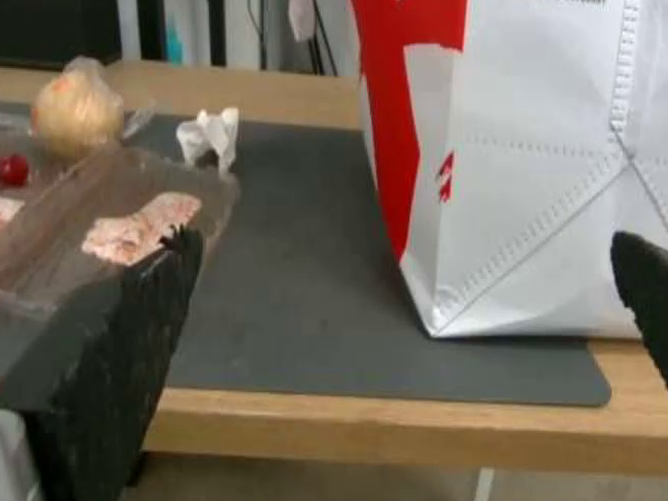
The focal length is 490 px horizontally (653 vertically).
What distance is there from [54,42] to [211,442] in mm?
707

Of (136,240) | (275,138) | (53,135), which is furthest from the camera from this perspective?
(275,138)

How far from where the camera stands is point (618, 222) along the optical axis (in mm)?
272

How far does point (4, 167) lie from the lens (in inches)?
17.20

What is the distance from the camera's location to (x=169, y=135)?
57.4cm

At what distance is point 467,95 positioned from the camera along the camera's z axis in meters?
0.257

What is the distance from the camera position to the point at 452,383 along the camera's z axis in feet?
0.901

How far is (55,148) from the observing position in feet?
1.602

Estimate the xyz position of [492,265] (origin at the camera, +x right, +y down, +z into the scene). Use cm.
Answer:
(9.3, 0.6, 28.4)

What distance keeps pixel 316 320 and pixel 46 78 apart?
648 millimetres

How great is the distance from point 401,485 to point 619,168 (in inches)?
41.43

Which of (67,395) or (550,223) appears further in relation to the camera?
(550,223)

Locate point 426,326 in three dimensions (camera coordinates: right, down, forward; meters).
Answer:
(0.057, 0.035, 0.303)

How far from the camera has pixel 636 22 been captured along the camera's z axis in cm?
24.0

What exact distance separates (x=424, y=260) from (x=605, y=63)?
127mm

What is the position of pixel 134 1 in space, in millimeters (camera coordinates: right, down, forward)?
(-464, -436, 1174)

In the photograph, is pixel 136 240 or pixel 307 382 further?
pixel 136 240

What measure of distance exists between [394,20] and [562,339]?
0.182 metres

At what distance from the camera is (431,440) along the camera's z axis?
0.255m

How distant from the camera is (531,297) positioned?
0.942 ft

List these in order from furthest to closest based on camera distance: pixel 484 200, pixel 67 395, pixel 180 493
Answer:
pixel 180 493 > pixel 484 200 > pixel 67 395

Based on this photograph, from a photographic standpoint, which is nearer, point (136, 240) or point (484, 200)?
point (484, 200)

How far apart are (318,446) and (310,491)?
98.1cm
